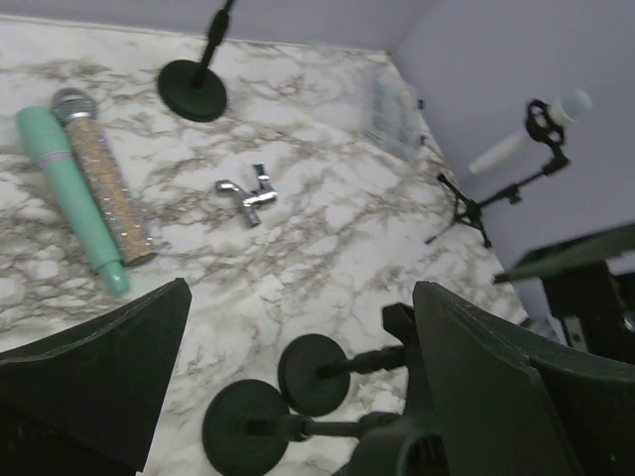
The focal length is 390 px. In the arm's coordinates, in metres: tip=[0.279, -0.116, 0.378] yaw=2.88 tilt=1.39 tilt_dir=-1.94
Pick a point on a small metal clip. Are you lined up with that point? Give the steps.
Small metal clip: pixel (249, 194)
Spot straight below the gripper: (144, 393)
Error right in the picture ~ 0.087 m
Error up in the picture ~ 0.276 m
Picture right, in the arm's axes = (cos(yaw), sin(yaw)) = (cos(2.88), sin(2.88)) = (-0.966, 0.259)
Picture up, in the arm's axes = (-sin(yaw), cos(yaw)) = (-0.259, -0.966)
Move = error right * picture right + error up * picture up = 0.087 * (-0.966, 0.259) + 0.276 * (-0.259, -0.966) = (-0.156, -0.244) m
Target = tip + move = (0.279, -0.116) + (-0.156, -0.244) = (0.123, -0.360) m
Length of the move = sqrt((-0.156)**2 + (-0.244)**2) = 0.290 m
Lined up (within 0.02 m)? 0.290 >= 0.02, so no
